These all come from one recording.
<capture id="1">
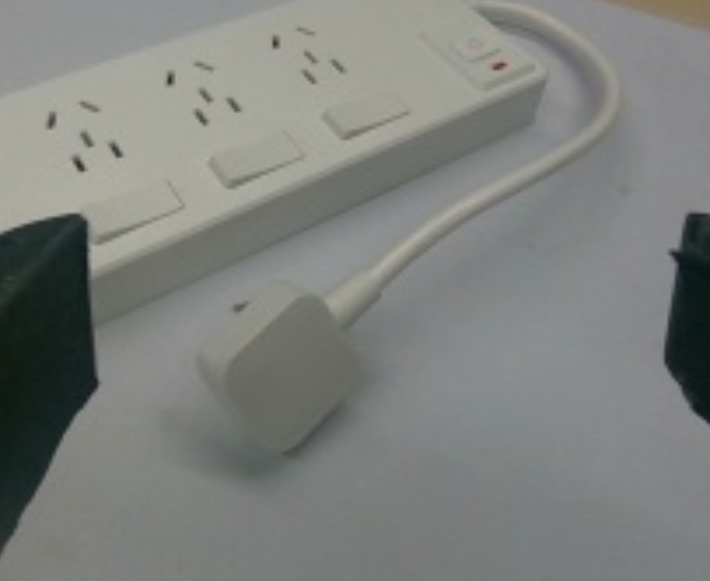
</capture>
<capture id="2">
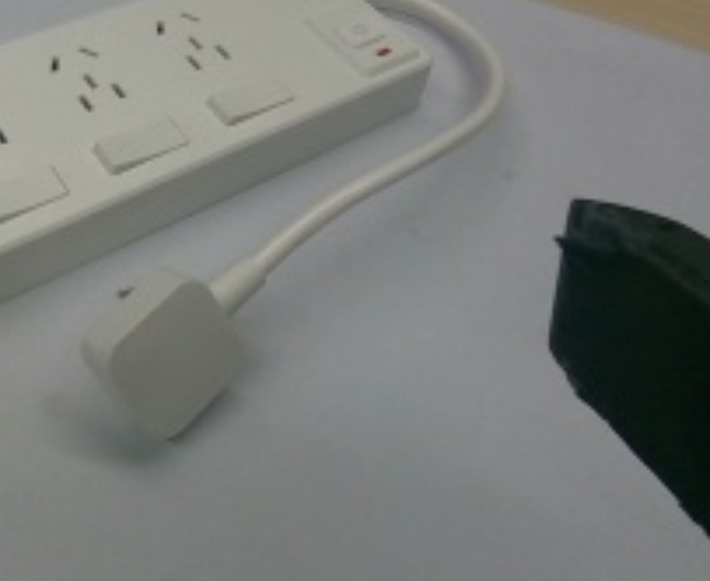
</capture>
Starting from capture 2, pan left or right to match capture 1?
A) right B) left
B)

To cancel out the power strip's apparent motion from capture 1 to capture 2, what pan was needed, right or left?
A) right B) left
B)

